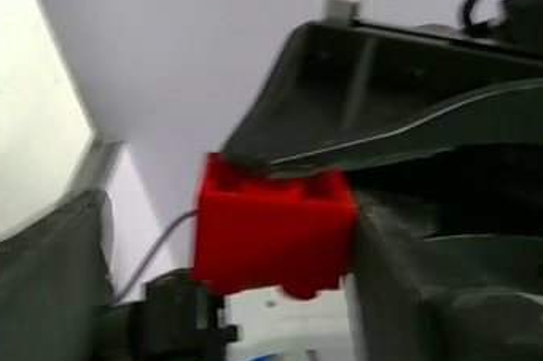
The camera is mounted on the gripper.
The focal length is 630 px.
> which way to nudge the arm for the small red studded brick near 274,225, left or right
right
